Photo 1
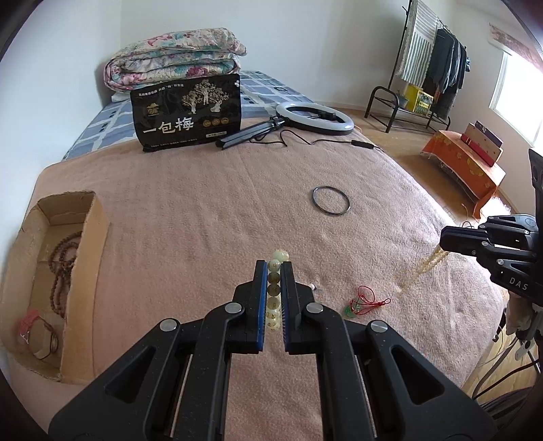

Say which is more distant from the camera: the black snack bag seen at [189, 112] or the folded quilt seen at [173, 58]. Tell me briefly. The folded quilt is farther.
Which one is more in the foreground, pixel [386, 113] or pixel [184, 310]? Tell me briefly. Looks like pixel [184, 310].
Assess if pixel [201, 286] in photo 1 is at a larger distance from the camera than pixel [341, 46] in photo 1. no
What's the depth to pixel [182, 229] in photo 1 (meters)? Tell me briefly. The depth is 0.273 m.
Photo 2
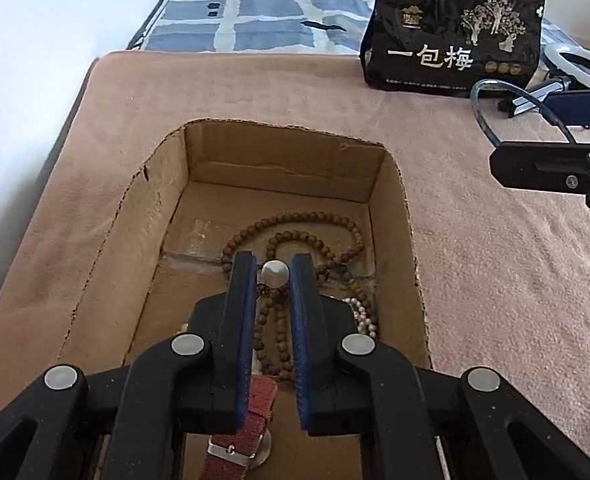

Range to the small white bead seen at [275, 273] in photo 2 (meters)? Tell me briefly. Around 0.268 m.
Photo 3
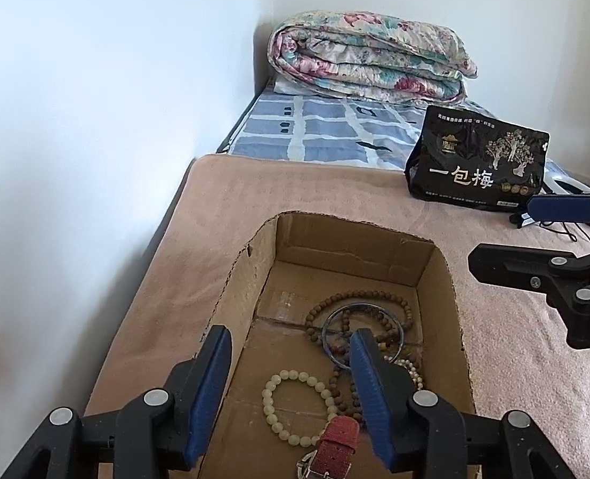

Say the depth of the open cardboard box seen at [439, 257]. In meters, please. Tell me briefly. Close to 0.284 m.
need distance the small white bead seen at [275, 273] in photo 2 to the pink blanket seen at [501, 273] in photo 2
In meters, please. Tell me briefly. Close to 0.184 m.
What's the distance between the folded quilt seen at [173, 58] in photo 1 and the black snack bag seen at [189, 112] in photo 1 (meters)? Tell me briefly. Looks like 0.716 m.
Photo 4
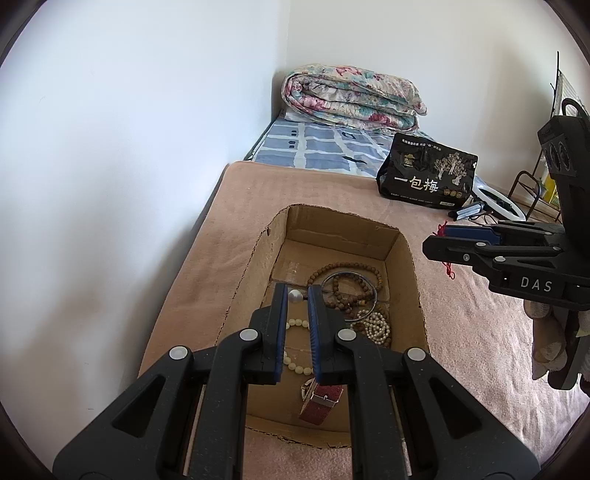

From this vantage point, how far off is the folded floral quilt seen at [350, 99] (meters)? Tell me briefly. Estimated at 0.930 m.
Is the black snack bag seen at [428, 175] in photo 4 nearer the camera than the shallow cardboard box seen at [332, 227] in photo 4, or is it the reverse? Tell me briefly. That's the shallow cardboard box.
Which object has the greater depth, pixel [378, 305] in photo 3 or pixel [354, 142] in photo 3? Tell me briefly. Pixel [354, 142] in photo 3 is the more distant one.
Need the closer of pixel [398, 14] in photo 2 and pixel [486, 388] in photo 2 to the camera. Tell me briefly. Should be pixel [486, 388] in photo 2.
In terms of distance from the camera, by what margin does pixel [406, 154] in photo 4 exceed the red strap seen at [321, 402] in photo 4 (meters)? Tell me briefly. 0.286 m farther.
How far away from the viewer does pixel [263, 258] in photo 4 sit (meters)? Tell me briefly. 0.256 m or so.
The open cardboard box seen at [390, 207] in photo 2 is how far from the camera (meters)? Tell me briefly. Close to 0.284 m.
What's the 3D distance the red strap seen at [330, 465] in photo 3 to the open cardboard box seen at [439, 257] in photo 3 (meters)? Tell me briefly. About 0.210 m.
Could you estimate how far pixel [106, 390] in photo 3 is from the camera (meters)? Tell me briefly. Somewhere near 0.213 m.
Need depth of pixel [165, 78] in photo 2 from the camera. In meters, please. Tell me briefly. The camera is 0.445 m from pixel [165, 78] in photo 2.
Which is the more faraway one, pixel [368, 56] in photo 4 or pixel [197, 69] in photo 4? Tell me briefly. Probably pixel [368, 56] in photo 4.
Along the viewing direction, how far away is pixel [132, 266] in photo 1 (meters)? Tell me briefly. 0.221 m or so.
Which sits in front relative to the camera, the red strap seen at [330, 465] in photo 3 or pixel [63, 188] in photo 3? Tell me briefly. The closer one is the red strap seen at [330, 465] in photo 3.
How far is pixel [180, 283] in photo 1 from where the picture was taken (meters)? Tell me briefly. It's about 0.220 m away.
